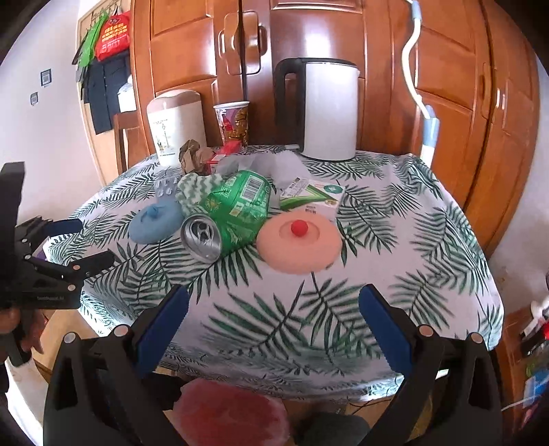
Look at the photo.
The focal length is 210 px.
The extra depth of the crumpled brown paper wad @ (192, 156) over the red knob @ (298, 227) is 13.8 centimetres.
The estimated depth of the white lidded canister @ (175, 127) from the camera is 41.9 centimetres.
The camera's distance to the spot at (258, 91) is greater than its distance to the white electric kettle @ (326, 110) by 9.7 centimetres.
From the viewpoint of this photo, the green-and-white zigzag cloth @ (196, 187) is 28.7 centimetres away.
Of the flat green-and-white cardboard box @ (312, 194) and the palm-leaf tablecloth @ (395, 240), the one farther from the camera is the flat green-and-white cardboard box.
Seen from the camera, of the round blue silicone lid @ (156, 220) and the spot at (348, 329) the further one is the round blue silicone lid @ (156, 220).
